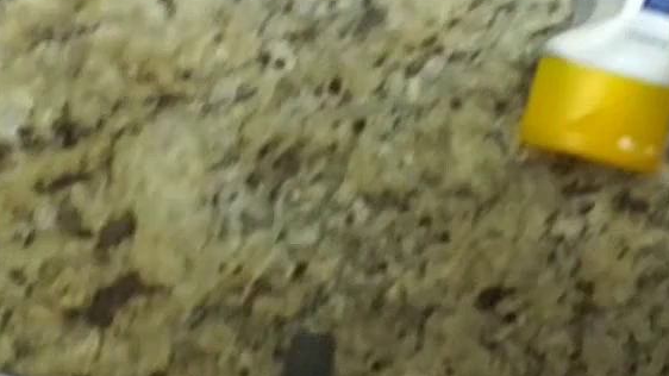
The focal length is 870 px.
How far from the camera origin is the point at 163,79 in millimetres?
290

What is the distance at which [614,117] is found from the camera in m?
0.25

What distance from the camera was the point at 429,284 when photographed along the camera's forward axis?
0.31 metres

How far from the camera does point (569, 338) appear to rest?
0.31 m

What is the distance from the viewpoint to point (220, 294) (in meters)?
0.31

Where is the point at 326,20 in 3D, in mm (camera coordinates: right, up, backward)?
(-2, 52, -281)

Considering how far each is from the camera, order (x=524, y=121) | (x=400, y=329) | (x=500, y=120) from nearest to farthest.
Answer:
(x=524, y=121) → (x=500, y=120) → (x=400, y=329)

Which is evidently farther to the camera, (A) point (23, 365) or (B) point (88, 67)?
(A) point (23, 365)

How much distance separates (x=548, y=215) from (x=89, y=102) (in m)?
0.16

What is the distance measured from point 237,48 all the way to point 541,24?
97 mm

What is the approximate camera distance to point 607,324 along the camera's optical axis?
31.0 centimetres

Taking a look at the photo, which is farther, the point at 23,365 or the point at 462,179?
the point at 23,365

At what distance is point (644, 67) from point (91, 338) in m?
0.21

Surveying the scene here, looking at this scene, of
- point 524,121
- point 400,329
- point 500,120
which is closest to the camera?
point 524,121

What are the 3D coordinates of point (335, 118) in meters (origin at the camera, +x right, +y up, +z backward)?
(0.001, 0.023, -0.291)

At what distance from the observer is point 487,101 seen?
287 millimetres

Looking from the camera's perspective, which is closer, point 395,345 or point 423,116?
point 423,116

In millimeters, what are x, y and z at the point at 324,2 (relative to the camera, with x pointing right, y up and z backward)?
(-3, 57, -280)

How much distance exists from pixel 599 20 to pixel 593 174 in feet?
0.20

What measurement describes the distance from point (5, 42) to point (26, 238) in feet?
0.22

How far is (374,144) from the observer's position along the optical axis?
0.29m

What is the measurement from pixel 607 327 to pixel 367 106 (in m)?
0.12

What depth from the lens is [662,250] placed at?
0.30 meters
